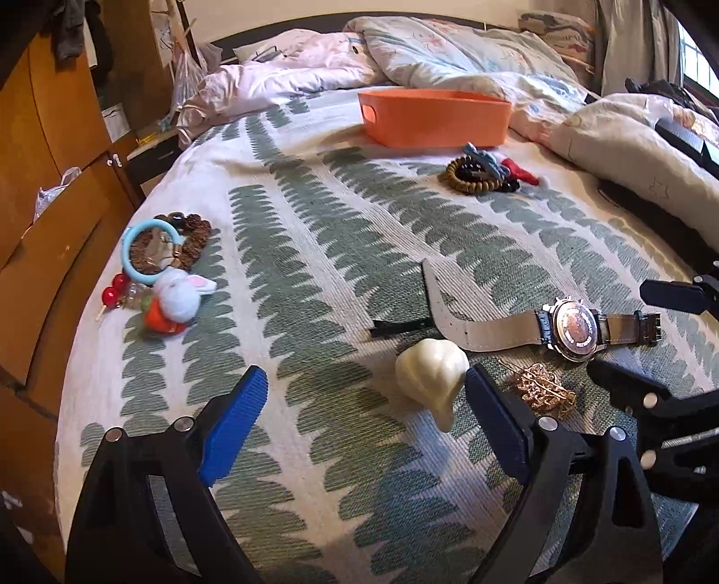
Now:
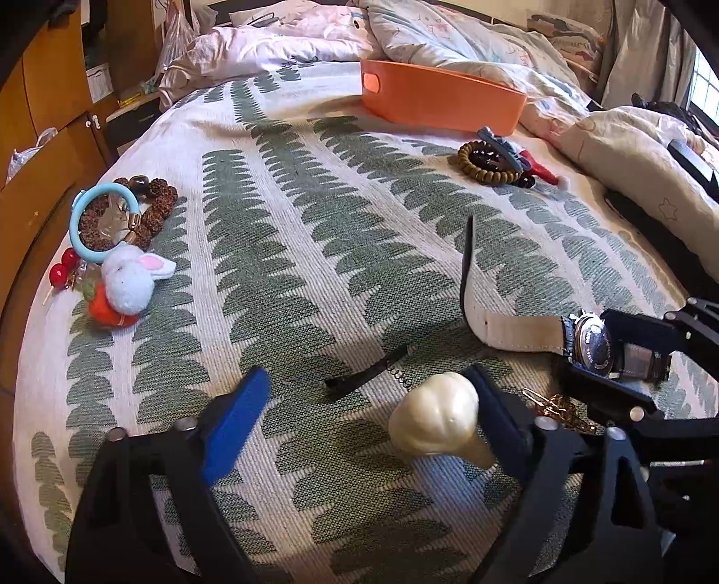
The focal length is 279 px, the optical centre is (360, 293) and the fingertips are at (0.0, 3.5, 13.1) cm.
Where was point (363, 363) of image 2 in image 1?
[366, 344]
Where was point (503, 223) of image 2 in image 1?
[482, 226]
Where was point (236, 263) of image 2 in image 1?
[266, 280]
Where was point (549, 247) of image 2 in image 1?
[525, 240]
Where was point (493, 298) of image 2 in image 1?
[471, 288]
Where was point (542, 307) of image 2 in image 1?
[516, 291]
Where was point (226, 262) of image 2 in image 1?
[258, 279]
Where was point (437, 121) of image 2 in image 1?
[431, 142]
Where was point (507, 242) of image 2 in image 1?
[485, 241]
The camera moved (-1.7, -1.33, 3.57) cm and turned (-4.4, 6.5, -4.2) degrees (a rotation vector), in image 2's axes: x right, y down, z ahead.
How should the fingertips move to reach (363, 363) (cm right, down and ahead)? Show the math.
Same point in image 1: (366, 344)
Lens distortion: small
With the camera's turn undone = (366, 344) rotated by (4.4, -6.5, 4.2) degrees = (331, 321)
Parallax in y = 321 - 363 = -42 px
Pixels from centre = 321 - 293 = 28 px
Depth = (focal length · move down - pixels from centre · move ahead) / parallax = (279 · (-1.33) - 28 · 3.57) / (-42) = (-371.07 - 99.96) / (-42) = -471.03 / (-42) = 11.2 cm
Right of the camera = (x - centre x) · depth / focal length = (363 - 360) · 11.2 / 279 = 0.1 cm
Down from the camera = (y - centre y) · depth / focal length = (363 - 293) · 11.2 / 279 = 2.8 cm
Offset = (right, down, depth) - fingertips = (0.1, 2.8, 11.2) - (0.0, 3.5, 13.1) = (0.1, -0.7, -1.9) cm
Between the fingers? maybe
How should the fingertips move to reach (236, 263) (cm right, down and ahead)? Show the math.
Same point in image 1: (266, 280)
Lens distortion: small
With the camera's turn undone = (266, 280) rotated by (4.4, -6.5, 4.2) degrees = (230, 249)
Parallax in y = 249 - 263 = -14 px
Pixels from centre = 249 - 293 = -44 px
Depth = (focal length · move down - pixels from centre · move ahead) / parallax = (279 · (-1.33) - (-44) · 3.57) / (-14) = (-371.07 - (-157.08)) / (-14) = -213.99 / (-14) = 15.3 cm
Right of the camera ≈ -7.4 cm
Down from the camera ≈ -1.7 cm
Offset = (right, down, depth) - fingertips = (-7.4, -1.7, 15.3) - (0.0, 3.5, 13.1) = (-7.4, -5.2, 2.2) cm
Between the fingers? no
